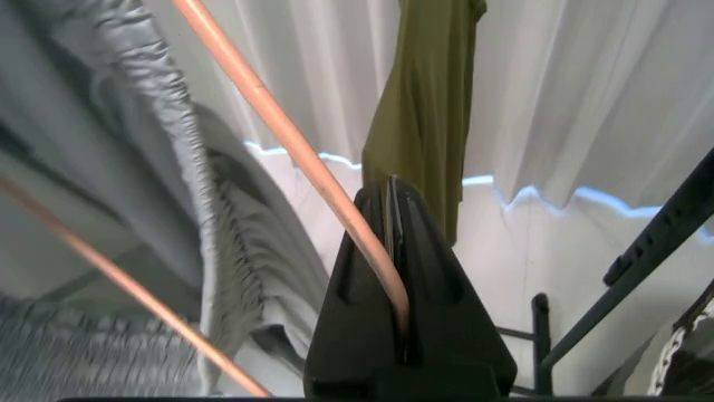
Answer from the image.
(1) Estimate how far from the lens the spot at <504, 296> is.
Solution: About 1.073 m
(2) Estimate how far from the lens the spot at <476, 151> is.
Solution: About 1.272 m
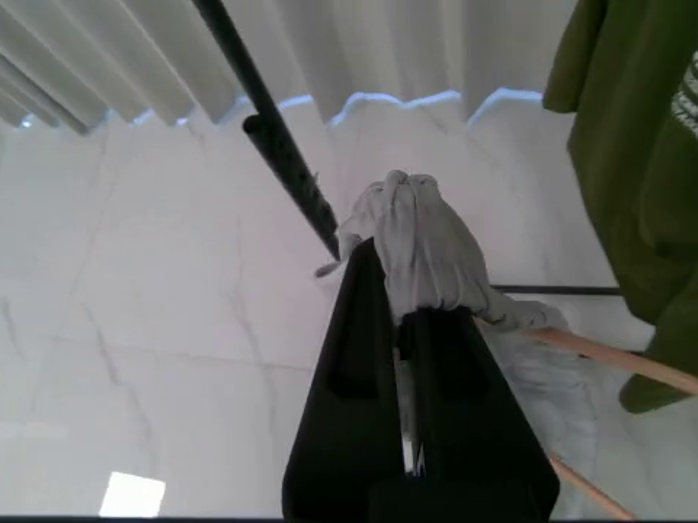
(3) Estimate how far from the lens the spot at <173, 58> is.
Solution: About 1.325 m
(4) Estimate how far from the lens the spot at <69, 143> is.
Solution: About 1.728 m
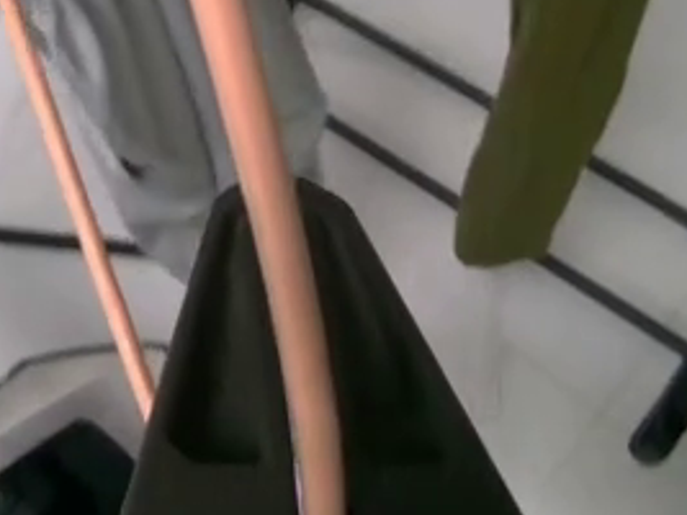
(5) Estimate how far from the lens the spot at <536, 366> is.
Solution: About 1.084 m
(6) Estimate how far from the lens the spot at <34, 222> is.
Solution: About 1.146 m
